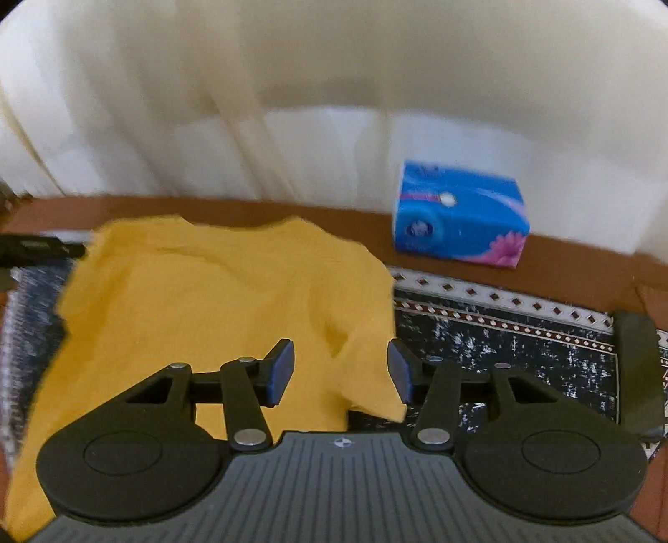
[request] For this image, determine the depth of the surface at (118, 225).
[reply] 31.5 cm.
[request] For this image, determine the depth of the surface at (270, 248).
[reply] 29.2 cm.
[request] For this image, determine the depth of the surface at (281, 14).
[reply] 19.9 cm.
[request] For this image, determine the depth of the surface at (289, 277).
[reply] 26.5 cm.
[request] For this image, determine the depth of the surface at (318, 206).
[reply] 35.8 cm.
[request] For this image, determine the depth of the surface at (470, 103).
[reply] 22.8 cm.
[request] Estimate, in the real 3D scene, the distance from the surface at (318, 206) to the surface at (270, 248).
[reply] 9.5 cm.
